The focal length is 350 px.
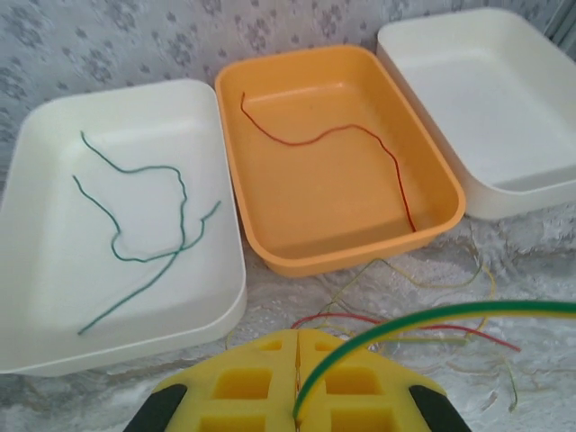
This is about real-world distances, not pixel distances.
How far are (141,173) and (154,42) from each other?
0.182m

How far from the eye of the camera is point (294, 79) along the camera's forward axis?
0.567 meters

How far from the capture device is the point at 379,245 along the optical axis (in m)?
0.359

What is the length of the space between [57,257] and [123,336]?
0.145 meters

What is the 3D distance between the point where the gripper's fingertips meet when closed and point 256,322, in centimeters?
31.1

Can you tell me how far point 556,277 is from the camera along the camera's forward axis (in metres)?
0.412

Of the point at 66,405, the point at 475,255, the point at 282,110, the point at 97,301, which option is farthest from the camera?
the point at 282,110

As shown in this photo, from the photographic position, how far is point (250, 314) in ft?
1.297

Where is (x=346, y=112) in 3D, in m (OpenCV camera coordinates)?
(0.085, -0.166, 0.561)

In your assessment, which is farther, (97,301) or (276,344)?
(97,301)

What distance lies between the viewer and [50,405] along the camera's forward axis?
1.140 ft

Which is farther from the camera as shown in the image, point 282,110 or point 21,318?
point 282,110

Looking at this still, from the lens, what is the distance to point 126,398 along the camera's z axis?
35.0 centimetres

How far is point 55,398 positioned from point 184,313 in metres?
0.146

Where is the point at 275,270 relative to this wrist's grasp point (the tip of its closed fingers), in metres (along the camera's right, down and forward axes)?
(-0.019, 0.024, 0.296)

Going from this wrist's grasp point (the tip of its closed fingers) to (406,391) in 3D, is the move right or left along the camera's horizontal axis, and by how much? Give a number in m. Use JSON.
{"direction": "right", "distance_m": 0.019}

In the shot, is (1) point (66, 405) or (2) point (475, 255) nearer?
(1) point (66, 405)

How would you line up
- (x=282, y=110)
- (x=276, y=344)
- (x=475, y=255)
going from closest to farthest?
(x=276, y=344), (x=475, y=255), (x=282, y=110)

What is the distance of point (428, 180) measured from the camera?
442 millimetres

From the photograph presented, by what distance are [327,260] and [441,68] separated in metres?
0.469

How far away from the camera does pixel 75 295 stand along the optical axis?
406 millimetres

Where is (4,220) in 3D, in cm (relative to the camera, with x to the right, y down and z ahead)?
(-31.3, 0.5, 38.0)

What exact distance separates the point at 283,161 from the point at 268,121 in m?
0.085

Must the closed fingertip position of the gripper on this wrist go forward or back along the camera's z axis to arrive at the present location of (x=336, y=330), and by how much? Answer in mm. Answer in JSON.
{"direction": "forward", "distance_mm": 291}

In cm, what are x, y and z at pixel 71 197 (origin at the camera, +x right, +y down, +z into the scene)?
(-30.4, -2.6, 48.2)

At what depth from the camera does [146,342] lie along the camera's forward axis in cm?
30.6

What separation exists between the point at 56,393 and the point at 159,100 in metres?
0.385
